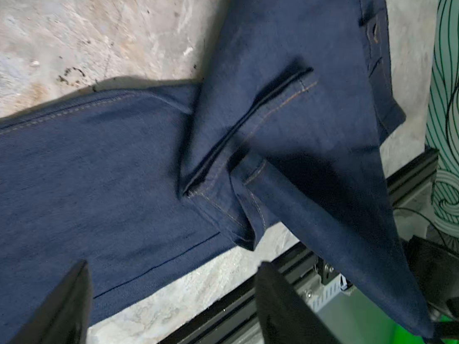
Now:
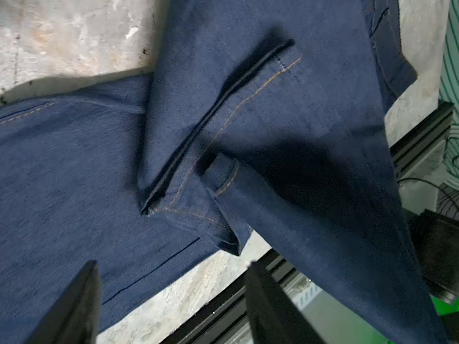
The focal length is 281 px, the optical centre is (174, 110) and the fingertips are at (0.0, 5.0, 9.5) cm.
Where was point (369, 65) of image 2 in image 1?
[367, 94]
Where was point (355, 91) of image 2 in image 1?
[356, 114]
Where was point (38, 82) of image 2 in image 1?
[119, 79]
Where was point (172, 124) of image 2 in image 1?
[215, 123]
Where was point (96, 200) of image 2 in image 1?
[145, 181]
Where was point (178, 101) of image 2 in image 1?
[222, 105]
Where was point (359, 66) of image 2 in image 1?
[360, 94]
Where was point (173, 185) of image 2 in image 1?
[211, 173]
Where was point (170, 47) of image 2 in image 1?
[219, 63]
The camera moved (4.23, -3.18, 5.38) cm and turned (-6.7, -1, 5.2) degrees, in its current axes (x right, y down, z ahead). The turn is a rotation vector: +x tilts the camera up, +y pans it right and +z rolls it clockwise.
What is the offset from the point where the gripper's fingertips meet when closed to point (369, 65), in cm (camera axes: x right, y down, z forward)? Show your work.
Match in image 1: (367, 94)
Lens distortion: small
Corrected for the turn = (367, 94) rotated by (6.7, 1, -5.2) degrees = (374, 42)
Shift in y = 42 - 65 = -23 px
Pixels from centre = 42 - 110 = -68 px
Depth = (focal length × move down - pixels from centre × move ahead) / shift = (281 × (-3.18) - (-68) × 5.38) / (-23) = (-893.58 - (-365.84)) / (-23) = -527.74 / (-23) = 22.9 cm
Right of the camera ≈ 15.9 cm
Down from the camera ≈ -3.5 cm
From the fingertips = (right, down, depth) - fingertips = (15.9, -3.5, 22.9) - (0.0, 5.0, 9.5) = (15.9, -8.5, 13.4) cm
Is that point where the fingertips would close? no
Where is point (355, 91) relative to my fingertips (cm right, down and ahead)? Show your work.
Match in image 1: (356, 114)
Lens distortion: small, but non-square pixels can throw off triangulation
Depth ≈ 24.2 cm
Right of the camera = (x - centre x) × depth / focal length = (355 - 174) × 24.2 / 281 = 15.6 cm
Down from the camera = (y - centre y) × depth / focal length = (91 - 110) × 24.2 / 281 = -1.6 cm
From the fingertips = (right, down, depth) - fingertips = (15.6, -1.6, 24.2) - (0.0, 5.0, 9.5) = (15.6, -6.6, 14.7) cm
Is that point where the fingertips would close? no
